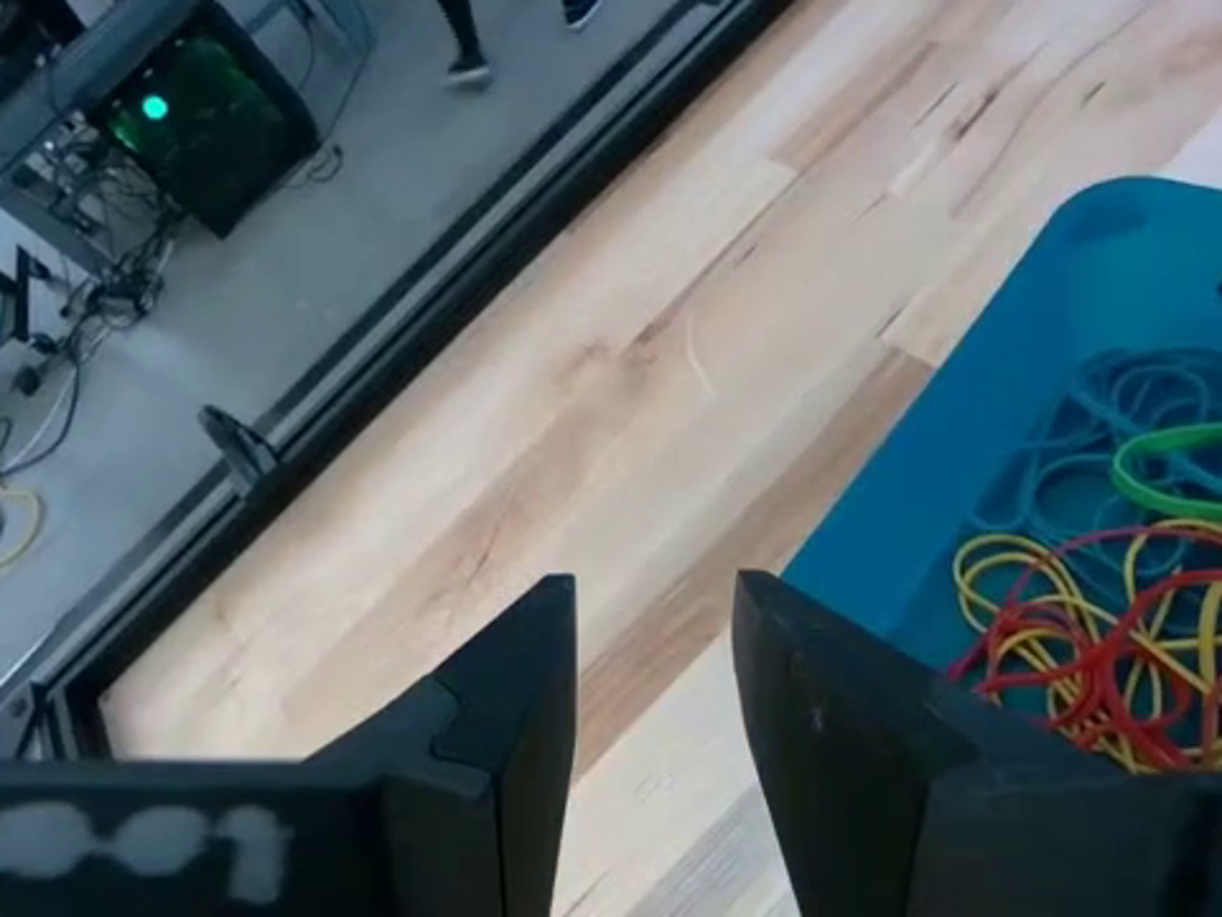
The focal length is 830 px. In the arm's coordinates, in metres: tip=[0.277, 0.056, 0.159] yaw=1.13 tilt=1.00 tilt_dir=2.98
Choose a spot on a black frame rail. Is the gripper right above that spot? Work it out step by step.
Black frame rail: at (34, 722)
Going straight down, the gripper lands at: (857, 836)
Offset right in the image ≈ -0.383 m
Offset up in the image ≈ 0.079 m
Image right, in the arm's axes = (cos(yaw), sin(yaw)) = (cos(1.13), sin(1.13)) = (0.427, 0.904)
Image up, in the arm's axes = (-sin(yaw), cos(yaw)) = (-0.904, 0.427)
Move = offset right × image right + offset up × image up = -0.383 × (0.427, 0.904) + 0.079 × (-0.904, 0.427) = (-0.235, -0.312) m
Target = tip + move = (0.277, 0.056) + (-0.235, -0.312) = (0.042, -0.256) m
Distance to move = √((-0.235)² + (-0.312)²) = 0.391 m
Lined up (within 0.02 m)? 0.391 ≥ 0.02, so no
